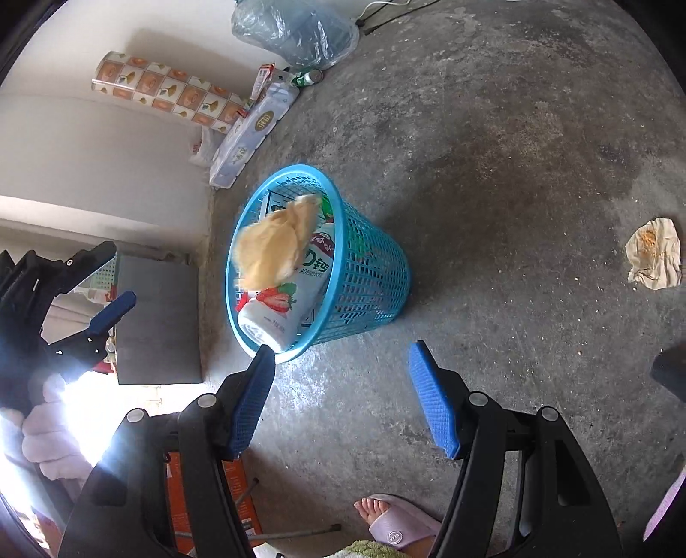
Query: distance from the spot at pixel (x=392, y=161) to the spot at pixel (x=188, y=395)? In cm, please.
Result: ~142.6 centimetres
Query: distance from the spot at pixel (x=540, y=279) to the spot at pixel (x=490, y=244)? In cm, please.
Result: ~9.0 centimetres
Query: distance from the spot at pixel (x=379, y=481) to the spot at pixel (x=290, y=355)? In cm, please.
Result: ~35.9 centimetres
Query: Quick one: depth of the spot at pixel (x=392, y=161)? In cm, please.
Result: ~46.2 centimetres
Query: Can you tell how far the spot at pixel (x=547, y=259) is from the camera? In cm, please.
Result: ~27.3 centimetres
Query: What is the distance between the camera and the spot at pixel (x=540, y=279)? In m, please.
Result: ~0.279 metres
